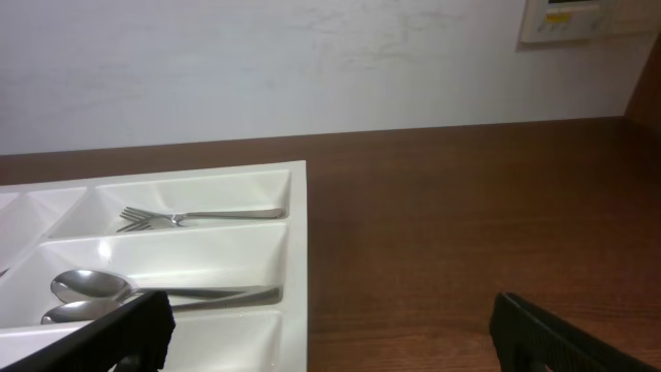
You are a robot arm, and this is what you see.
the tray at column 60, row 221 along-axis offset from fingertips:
23.4 cm
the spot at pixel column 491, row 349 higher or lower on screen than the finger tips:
lower
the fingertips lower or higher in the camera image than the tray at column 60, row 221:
lower
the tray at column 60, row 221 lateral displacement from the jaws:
left by 28.9 cm
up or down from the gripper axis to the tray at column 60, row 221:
down
